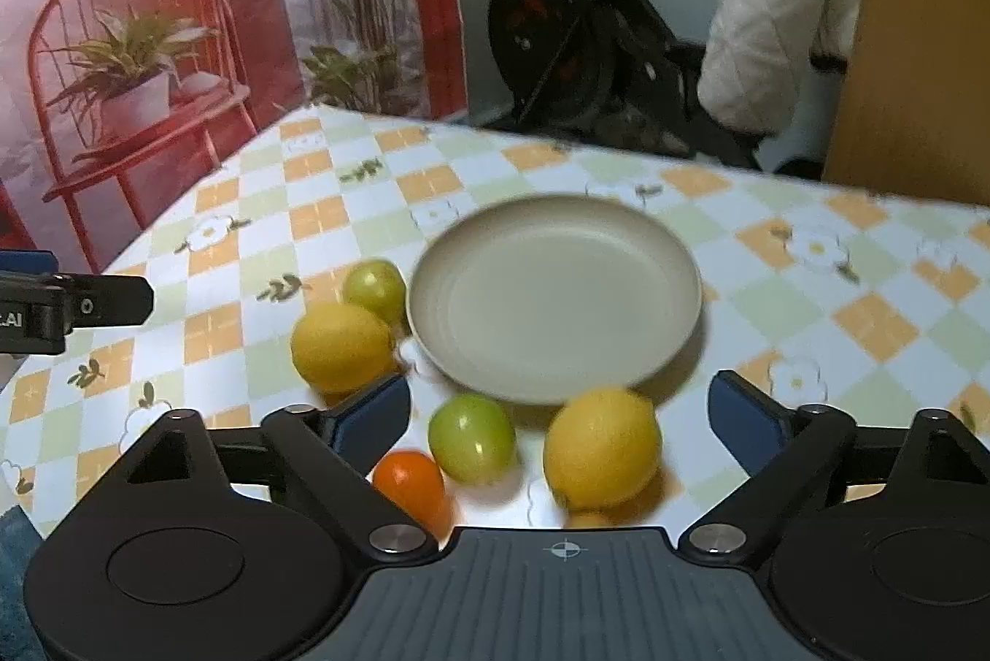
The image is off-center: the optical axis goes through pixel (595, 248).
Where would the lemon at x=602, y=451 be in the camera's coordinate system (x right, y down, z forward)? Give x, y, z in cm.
(2.0, 9.3, 24.1)

